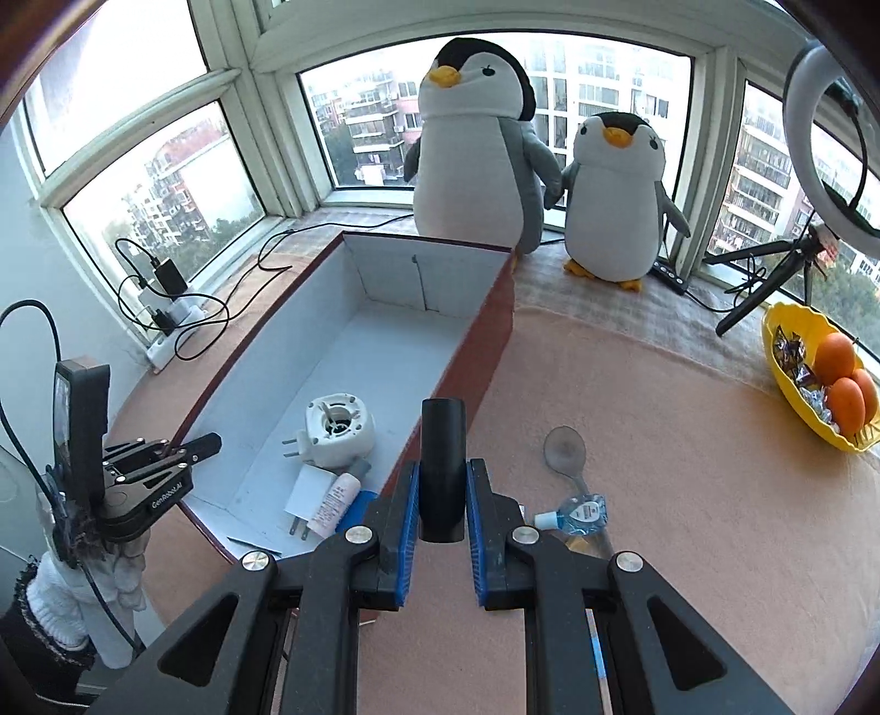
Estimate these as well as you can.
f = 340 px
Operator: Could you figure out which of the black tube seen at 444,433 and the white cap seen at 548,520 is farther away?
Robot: white cap
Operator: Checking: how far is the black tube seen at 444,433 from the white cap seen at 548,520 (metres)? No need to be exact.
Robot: 0.16
